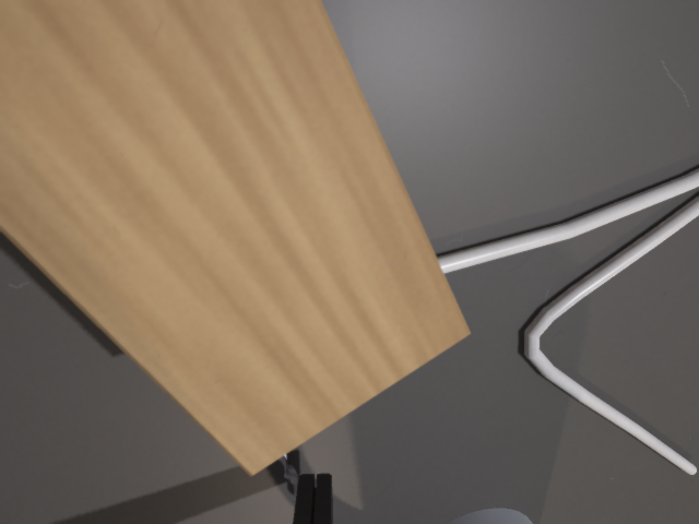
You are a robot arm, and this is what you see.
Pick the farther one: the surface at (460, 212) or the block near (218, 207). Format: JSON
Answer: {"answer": "surface at (460, 212)"}
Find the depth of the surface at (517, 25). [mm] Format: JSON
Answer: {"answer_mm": 108}
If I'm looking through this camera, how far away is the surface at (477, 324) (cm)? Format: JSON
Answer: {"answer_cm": 14.0}
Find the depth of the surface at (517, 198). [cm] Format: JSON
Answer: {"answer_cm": 12.7}
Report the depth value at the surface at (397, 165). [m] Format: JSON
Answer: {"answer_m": 0.112}
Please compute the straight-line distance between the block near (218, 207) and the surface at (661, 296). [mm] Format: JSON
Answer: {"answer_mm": 158}
